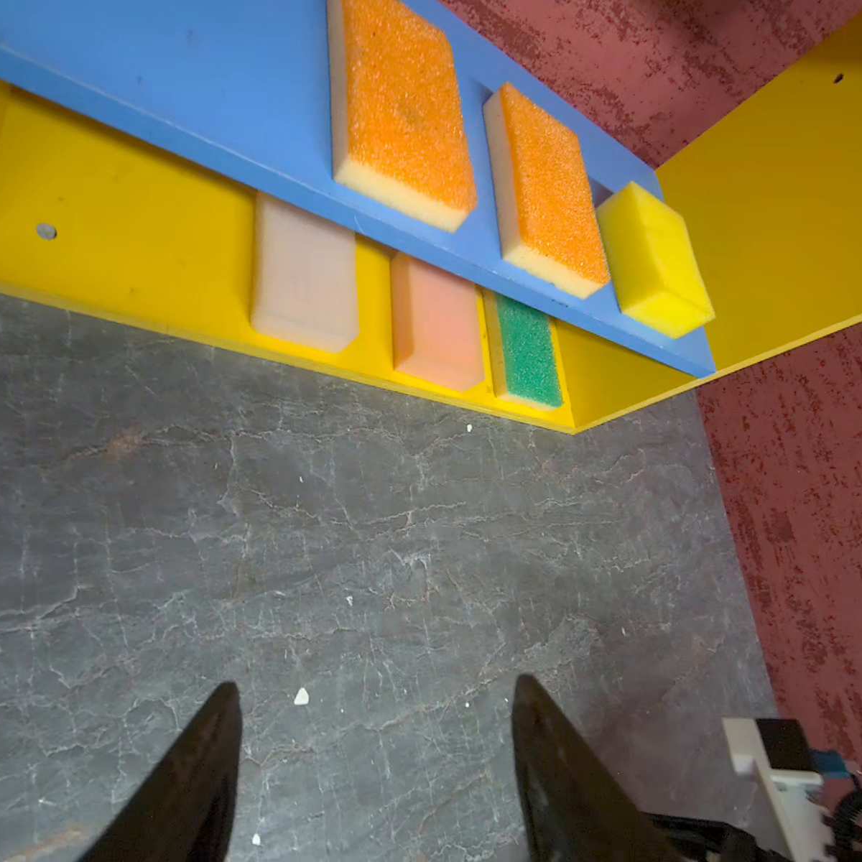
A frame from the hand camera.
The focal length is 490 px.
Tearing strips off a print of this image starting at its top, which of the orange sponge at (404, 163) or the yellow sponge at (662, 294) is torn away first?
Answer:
the orange sponge
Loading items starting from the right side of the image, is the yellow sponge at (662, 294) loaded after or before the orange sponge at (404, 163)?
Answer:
before
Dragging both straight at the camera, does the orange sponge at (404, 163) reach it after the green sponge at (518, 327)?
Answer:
no
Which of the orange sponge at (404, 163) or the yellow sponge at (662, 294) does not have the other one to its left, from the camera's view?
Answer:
the orange sponge
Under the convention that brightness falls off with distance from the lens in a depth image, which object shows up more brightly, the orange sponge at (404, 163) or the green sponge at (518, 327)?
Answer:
the orange sponge
